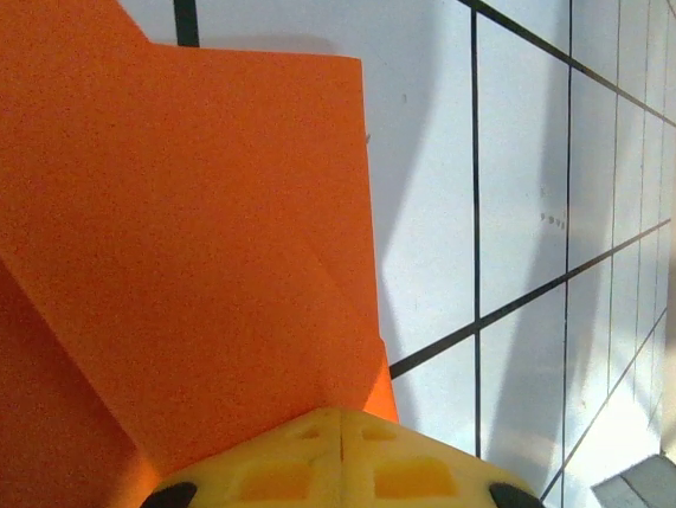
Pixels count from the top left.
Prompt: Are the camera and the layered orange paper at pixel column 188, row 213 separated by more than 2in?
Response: yes

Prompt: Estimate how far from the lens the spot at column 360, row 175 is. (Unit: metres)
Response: Approximately 0.101m.

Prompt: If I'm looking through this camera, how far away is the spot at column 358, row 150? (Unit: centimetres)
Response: Roughly 10.0cm from the viewpoint.

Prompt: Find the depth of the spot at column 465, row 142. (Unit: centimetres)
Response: Looks like 14.2cm.

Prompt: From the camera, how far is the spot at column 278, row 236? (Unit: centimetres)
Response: Estimated at 8.3cm.

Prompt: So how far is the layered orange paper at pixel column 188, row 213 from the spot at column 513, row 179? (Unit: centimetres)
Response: It's about 13.6cm.

